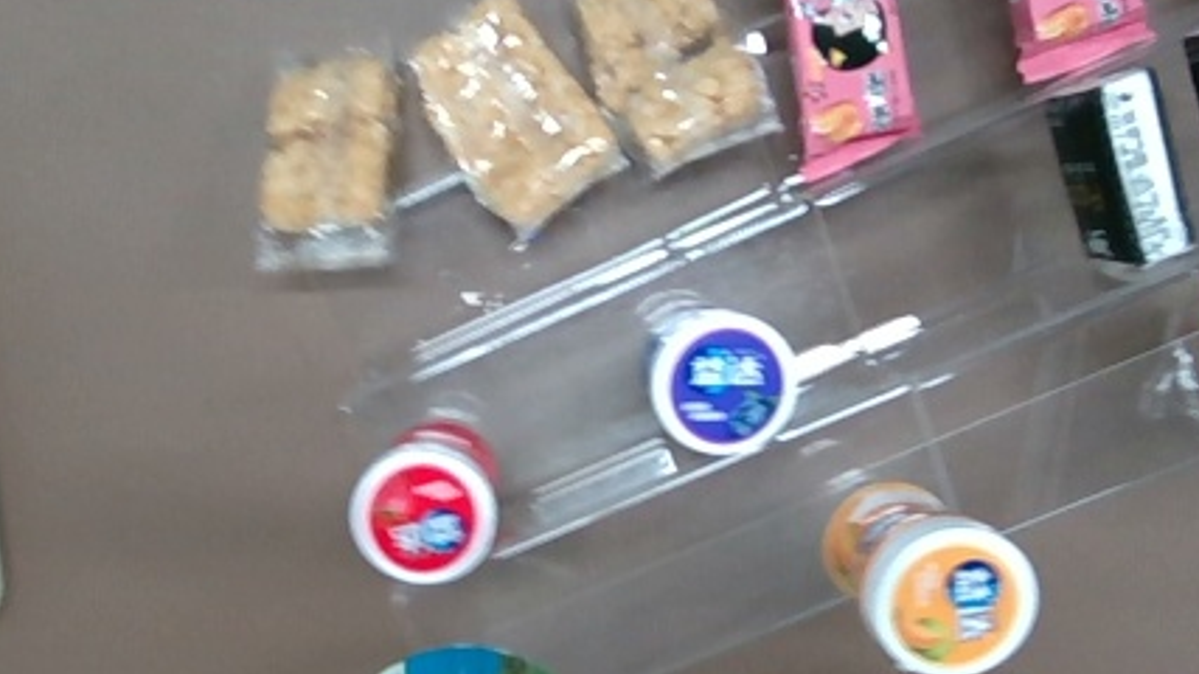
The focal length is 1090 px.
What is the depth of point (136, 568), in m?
0.615
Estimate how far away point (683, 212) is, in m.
0.563
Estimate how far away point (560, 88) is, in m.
0.512
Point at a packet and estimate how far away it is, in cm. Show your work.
Location: (843, 26)
Endpoints: (789, 38), (900, 19)
Apparent size = √((900 - 789)² + (38 - 19)²) = 113 px
True size ≈ 4.9 cm
Depth = focal length × true size / apparent size = 1090 × 4.9 / 113 = 47.3 cm
